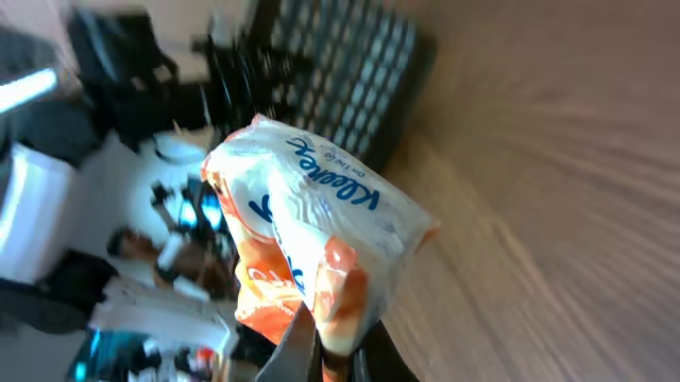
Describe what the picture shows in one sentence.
A black gripper holds a white and orange Kleenex pack above a wooden surface, with a black keyboard and a blurry, cluttered room in the background.

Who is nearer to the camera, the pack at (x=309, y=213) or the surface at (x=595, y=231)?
the pack at (x=309, y=213)

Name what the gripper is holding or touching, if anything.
A white and orange Kleenex pack

